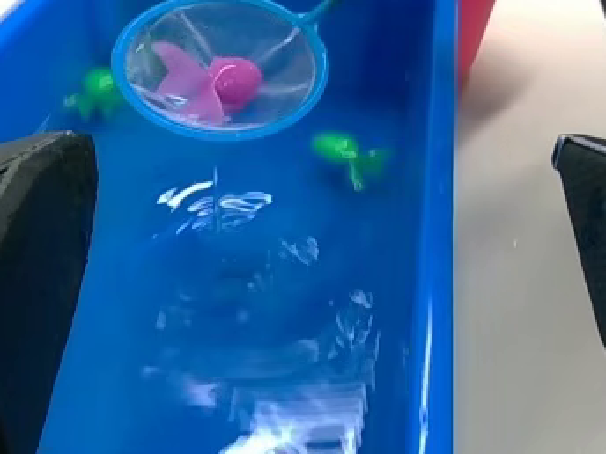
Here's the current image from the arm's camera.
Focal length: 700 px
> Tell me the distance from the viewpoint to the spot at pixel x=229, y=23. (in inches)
It's about 9.3 in away.
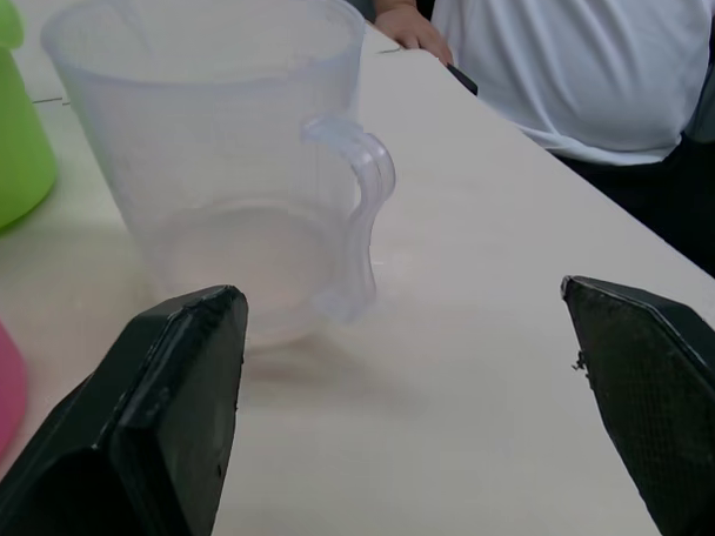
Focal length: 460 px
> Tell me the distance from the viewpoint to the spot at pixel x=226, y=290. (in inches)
It's about 3.6 in away.
